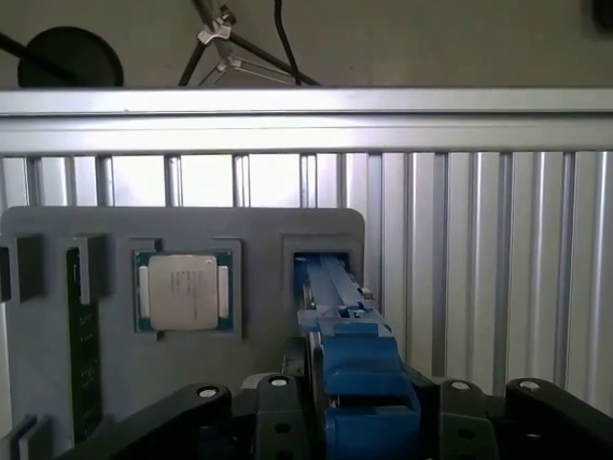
Along the camera's viewing axis, the disk located at 351,362 is 10.4 centimetres out.
Along the camera's viewing axis, the surface at 342,185 is 25.2 centimetres out.
Along the camera's viewing axis, the green memory stick located at 83,362 is 23.1 centimetres out.
Along the camera's viewing axis, the square CPU chip located at 185,291 is 23.2 centimetres out.
